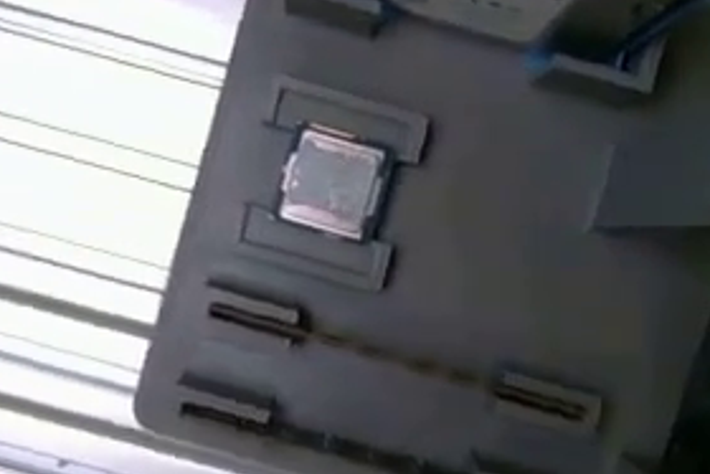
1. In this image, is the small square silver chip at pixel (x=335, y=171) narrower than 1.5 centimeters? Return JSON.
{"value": false}
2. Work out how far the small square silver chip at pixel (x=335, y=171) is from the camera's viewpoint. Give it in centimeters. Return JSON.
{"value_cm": 35.2}
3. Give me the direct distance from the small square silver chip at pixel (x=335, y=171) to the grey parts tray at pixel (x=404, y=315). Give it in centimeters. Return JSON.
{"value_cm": 5.8}
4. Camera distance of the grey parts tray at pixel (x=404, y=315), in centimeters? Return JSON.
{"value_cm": 36.4}
